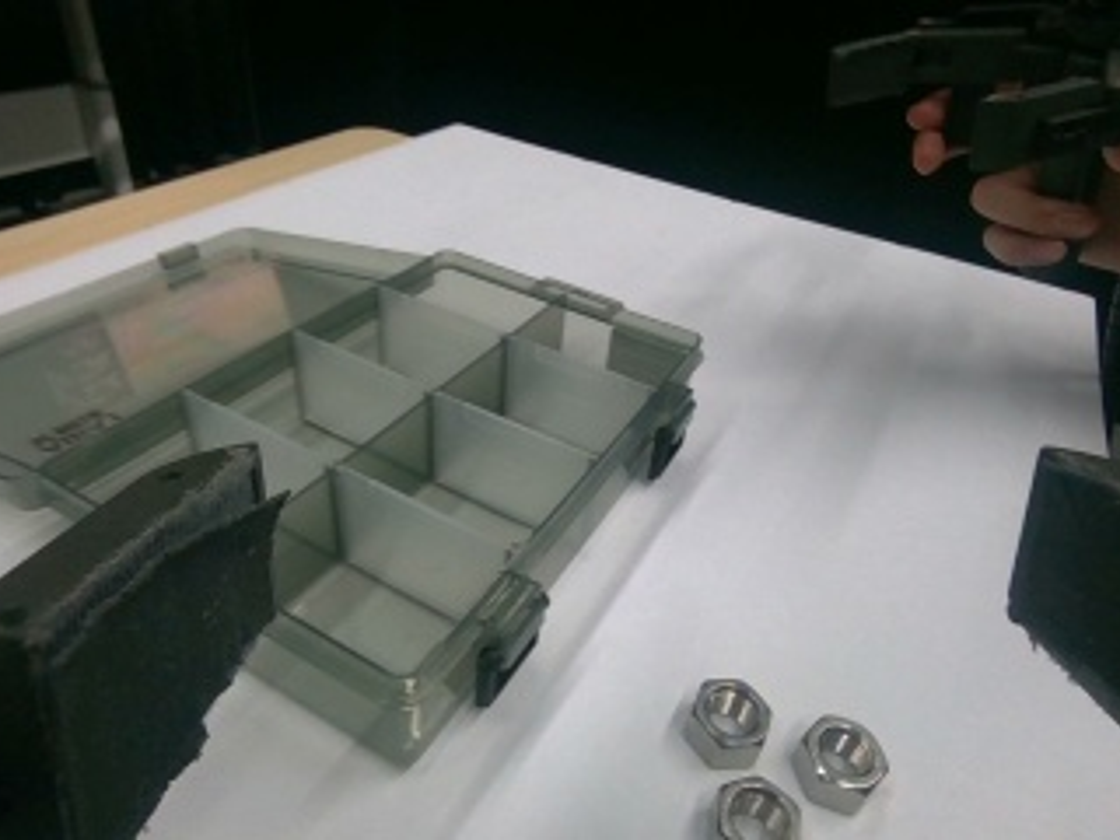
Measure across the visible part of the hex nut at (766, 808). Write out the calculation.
Physical size ≈ 2.1 cm
Endpoints: (715, 808), (796, 808)
Size in pixels = 796 - 715 = 81 px
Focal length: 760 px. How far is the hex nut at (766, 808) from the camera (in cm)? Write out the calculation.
Depth = focal length × physical size / size in pixels = 760 × 2.1 / 81 = 19.7 cm
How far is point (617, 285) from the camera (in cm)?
43.6
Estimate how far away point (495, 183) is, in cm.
53.9
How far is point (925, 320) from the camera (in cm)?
44.7
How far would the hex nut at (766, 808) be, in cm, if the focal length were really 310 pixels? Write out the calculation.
Depth = focal length × physical size / size in pixels = 310 × 2.1 / 81 = 8.0 cm
